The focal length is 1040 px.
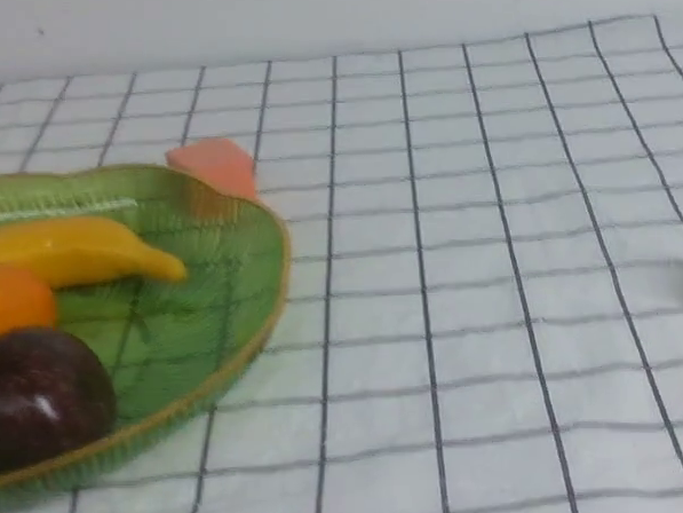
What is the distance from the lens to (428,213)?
59.2 cm

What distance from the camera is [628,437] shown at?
1.367 feet

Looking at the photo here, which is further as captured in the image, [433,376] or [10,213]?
[10,213]

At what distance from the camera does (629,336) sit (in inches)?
18.66

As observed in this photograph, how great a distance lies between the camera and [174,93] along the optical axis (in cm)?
77.1

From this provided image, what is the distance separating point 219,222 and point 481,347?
16.2 cm

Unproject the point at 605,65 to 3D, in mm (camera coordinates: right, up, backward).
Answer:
(186, 135, -727)

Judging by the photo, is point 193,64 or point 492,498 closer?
point 492,498

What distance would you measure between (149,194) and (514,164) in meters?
0.21

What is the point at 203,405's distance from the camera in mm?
445

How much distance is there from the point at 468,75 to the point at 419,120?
0.246 feet

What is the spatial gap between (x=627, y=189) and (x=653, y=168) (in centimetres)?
2.9

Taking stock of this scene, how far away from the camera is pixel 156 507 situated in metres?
0.42

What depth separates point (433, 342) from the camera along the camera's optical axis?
1.612 ft

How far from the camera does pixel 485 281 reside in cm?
52.9

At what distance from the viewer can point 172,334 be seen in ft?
1.71

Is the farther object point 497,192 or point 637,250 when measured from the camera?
point 497,192

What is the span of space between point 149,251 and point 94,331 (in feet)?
0.16

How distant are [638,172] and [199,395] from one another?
30.8 cm

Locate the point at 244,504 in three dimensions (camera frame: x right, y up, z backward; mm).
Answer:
(-39, -99, -417)

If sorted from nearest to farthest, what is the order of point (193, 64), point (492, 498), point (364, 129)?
point (492, 498) < point (364, 129) < point (193, 64)

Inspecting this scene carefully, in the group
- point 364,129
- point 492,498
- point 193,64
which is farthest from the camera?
point 193,64

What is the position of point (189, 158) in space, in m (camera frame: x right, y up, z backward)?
(-0.085, 0.055, -0.612)
